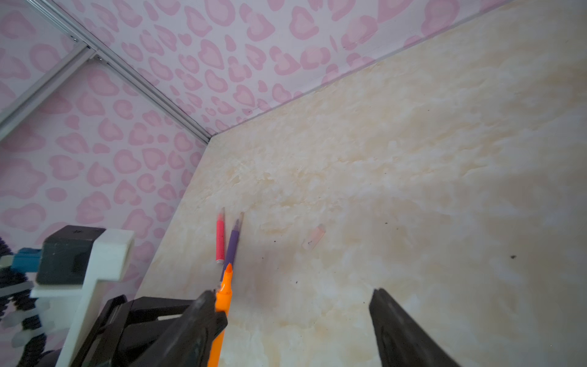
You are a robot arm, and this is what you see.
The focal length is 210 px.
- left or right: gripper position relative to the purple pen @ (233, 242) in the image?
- right
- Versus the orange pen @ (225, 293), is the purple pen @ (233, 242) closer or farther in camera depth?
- farther
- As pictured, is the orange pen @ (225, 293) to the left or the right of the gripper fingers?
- left
